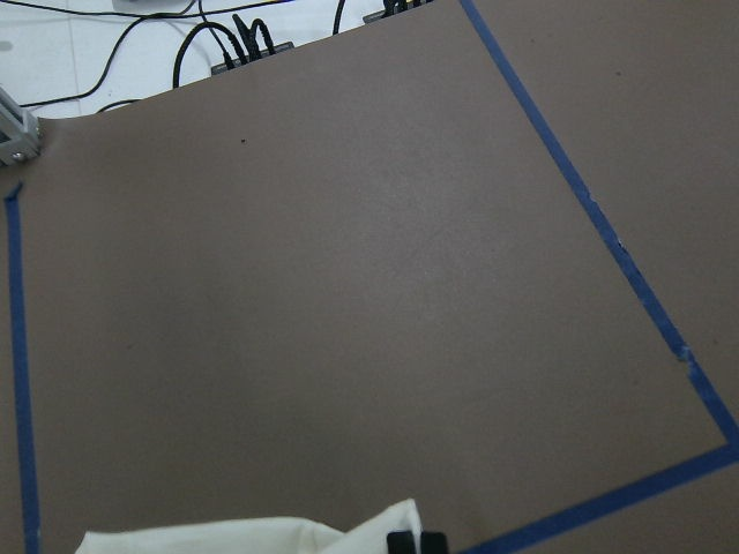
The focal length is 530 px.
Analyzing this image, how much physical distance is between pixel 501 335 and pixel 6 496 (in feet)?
1.038

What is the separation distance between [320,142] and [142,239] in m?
0.150

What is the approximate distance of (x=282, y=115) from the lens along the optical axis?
0.424 m

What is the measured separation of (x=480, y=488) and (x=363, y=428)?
0.243 feet

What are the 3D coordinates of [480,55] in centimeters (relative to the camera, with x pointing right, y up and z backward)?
(8.8, 17.6, -42.9)

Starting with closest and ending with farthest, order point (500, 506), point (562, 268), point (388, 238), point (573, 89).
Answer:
point (500, 506)
point (562, 268)
point (388, 238)
point (573, 89)

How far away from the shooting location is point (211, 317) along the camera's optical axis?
1.169 feet

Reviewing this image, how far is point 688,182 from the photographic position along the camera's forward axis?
36.2cm

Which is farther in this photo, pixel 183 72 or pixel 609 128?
pixel 183 72

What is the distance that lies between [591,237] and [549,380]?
0.103 m

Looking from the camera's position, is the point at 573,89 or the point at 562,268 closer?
the point at 562,268

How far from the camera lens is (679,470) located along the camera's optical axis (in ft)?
0.949

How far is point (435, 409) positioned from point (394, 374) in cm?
3.2

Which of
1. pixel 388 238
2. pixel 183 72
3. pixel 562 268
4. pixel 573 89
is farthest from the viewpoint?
pixel 183 72

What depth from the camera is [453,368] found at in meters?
0.326

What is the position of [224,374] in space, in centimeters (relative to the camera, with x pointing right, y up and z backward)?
(-9.3, -6.3, -33.9)

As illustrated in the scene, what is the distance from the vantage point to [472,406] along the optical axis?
0.315m

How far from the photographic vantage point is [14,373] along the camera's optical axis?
35.4 cm

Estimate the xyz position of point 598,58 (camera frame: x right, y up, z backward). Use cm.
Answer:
(17.7, 16.9, -41.5)

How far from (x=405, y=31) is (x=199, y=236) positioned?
24.2 centimetres

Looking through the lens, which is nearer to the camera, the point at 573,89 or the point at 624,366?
the point at 624,366

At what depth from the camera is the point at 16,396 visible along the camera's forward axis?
347 mm

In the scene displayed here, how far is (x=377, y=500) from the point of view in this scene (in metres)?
0.299
